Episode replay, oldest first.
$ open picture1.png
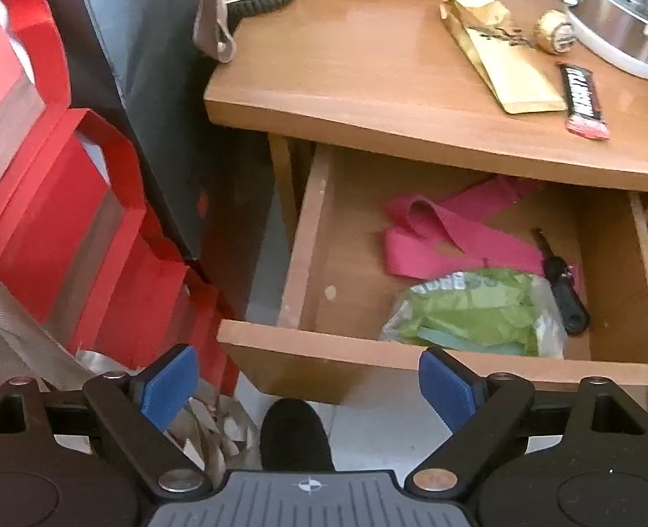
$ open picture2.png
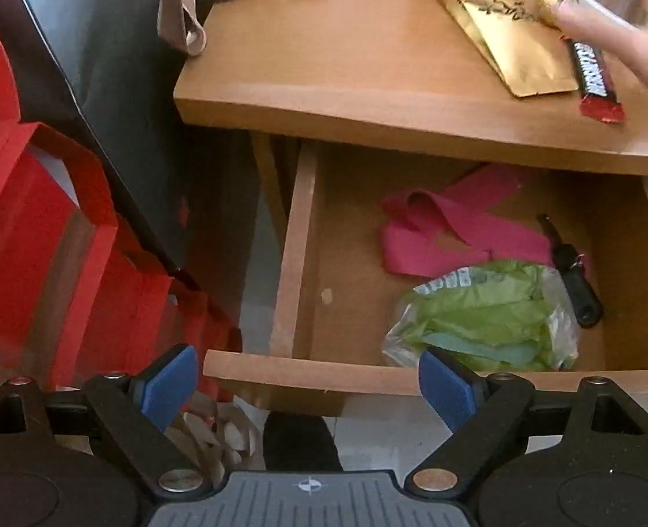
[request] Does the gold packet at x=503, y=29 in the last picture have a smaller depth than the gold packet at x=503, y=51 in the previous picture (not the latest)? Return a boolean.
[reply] true
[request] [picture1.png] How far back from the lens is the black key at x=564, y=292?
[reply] 15.3 in
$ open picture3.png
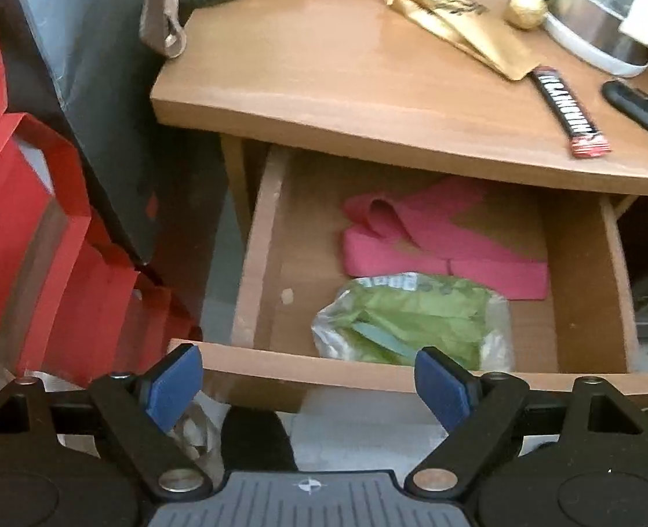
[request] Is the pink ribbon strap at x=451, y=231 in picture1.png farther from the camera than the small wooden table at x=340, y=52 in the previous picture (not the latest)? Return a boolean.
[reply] true
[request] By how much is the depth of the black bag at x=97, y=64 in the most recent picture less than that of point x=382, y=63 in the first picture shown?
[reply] 3.1 in
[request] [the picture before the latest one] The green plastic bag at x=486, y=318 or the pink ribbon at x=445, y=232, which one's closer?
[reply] the green plastic bag
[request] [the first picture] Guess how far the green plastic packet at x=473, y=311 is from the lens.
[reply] 14.9 in
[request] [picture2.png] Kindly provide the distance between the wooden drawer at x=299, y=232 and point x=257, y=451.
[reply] 15.6 in
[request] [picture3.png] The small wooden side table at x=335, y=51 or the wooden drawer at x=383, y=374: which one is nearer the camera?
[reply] the wooden drawer
